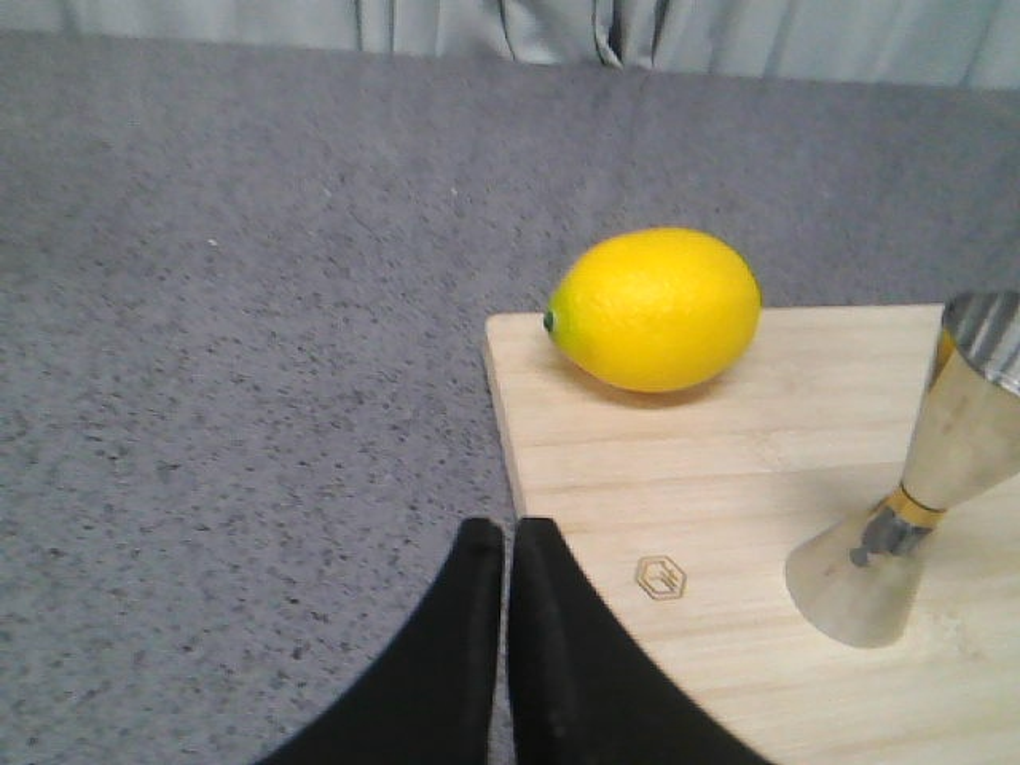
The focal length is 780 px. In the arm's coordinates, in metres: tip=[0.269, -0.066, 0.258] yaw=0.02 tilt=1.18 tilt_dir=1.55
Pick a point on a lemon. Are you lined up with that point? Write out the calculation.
Lemon: pixel (654, 311)
Going straight down, the gripper lands: below the image
Error right in the image ≈ 0.063 m
Error up in the image ≈ 0.160 m
Image right, in the arm's axes = (cos(yaw), sin(yaw)) = (cos(0.02), sin(0.02)) = (1.000, 0.020)
Image up, in the arm's axes = (-sin(yaw), cos(yaw)) = (-0.020, 1.000)
Move = error right * image right + error up * image up = 0.063 * (1.000, 0.020) + 0.160 * (-0.020, 1.000) = (0.060, 0.161) m
Target = tip + move = (0.269, -0.066) + (0.060, 0.161) = (0.329, 0.095) m
Distance to move = sqrt(0.060^2 + 0.161^2) = 0.172 m
Lined up (within 0.02 m)? 0.172 >= 0.02, so no
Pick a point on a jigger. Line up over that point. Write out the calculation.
Jigger: pixel (855, 574)
Going straight down, the gripper lands: below the image
Error right in the image ≈ 0.123 m
Error up in the image ≈ 0.074 m
Image right, in the arm's axes = (cos(yaw), sin(yaw)) = (cos(0.02), sin(0.02)) = (1.000, 0.020)
Image up, in the arm's axes = (-sin(yaw), cos(yaw)) = (-0.020, 1.000)
Move = error right * image right + error up * image up = 0.123 * (1.000, 0.020) + 0.074 * (-0.020, 1.000) = (0.122, 0.076) m
Target = tip + move = (0.269, -0.066) + (0.122, 0.076) = (0.391, 0.010) m
Distance to move = sqrt(0.122^2 + 0.076^2) = 0.144 m
Lined up already (within 0.02 m)? 0.144 >= 0.02, so no
